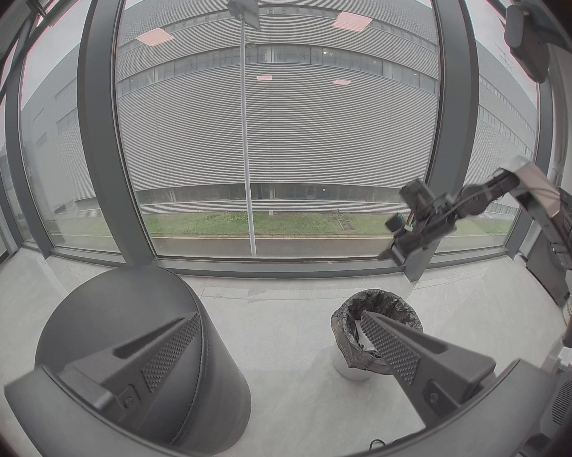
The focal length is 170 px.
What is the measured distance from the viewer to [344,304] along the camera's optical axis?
44.3 cm

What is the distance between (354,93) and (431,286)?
39.66 inches

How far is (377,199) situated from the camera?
734mm

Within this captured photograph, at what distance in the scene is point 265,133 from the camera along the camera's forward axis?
58.8 centimetres

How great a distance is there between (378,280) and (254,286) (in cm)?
62.0

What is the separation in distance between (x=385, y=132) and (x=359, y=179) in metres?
0.224

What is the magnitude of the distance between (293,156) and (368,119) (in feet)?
1.088

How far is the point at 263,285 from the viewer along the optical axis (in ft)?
2.557

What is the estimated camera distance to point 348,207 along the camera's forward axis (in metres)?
0.751

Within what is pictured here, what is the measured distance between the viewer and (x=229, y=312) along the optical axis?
64.8cm

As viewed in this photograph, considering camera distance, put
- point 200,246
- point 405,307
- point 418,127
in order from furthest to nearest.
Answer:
point 200,246, point 418,127, point 405,307

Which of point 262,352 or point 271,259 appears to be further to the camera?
point 271,259

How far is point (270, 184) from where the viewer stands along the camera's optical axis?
2.253 feet

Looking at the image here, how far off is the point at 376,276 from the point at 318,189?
54.8cm

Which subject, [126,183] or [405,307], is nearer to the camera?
[405,307]

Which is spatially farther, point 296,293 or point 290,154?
point 296,293

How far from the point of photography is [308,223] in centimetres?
78.2

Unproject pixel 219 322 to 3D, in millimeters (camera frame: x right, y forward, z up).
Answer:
(-259, 602, -371)

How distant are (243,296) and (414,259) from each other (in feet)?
2.857

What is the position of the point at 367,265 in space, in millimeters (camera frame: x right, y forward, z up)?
(425, 844, -189)

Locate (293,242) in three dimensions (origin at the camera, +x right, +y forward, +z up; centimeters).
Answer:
(3.8, 83.0, -6.9)

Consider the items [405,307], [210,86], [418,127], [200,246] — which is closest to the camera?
[405,307]

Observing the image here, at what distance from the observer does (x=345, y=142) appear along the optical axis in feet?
2.006
